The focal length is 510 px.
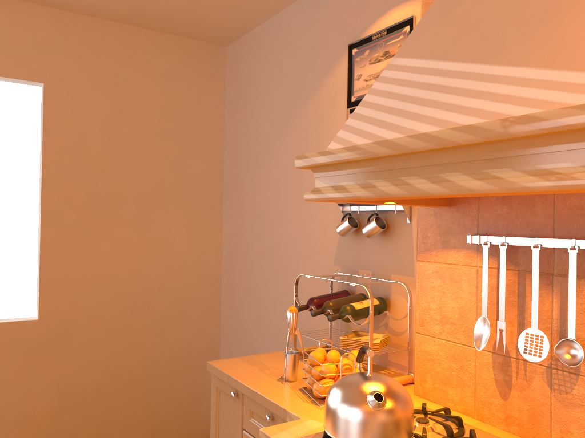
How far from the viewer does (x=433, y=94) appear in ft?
3.87

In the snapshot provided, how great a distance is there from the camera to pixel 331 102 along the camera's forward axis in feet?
8.18

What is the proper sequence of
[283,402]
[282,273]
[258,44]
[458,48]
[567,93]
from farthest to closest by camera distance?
1. [258,44]
2. [282,273]
3. [283,402]
4. [458,48]
5. [567,93]

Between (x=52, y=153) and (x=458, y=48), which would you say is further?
(x=52, y=153)

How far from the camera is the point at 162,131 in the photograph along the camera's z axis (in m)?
3.29

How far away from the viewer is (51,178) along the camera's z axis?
293 cm

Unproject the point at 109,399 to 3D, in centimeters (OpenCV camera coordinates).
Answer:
(-113, 111, 312)

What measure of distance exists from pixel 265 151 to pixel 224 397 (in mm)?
1489

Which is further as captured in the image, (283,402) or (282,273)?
(282,273)

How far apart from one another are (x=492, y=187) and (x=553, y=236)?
1.89 ft

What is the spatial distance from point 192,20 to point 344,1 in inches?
43.0

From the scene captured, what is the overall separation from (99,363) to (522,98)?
9.47 feet

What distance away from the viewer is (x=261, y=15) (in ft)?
9.80

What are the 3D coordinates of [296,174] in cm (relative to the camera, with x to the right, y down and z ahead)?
(2, -24, 275)

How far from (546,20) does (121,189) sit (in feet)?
8.72

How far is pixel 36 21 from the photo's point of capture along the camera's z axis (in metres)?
2.89

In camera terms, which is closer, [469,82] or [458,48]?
[469,82]

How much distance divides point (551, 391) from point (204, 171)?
257cm

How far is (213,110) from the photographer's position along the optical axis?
3479 mm

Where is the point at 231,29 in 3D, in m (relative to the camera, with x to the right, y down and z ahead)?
(-0.39, -1.20, 3.21)

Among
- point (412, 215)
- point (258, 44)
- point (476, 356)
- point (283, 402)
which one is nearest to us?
point (476, 356)

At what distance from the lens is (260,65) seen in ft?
10.2

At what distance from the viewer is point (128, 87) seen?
3167mm
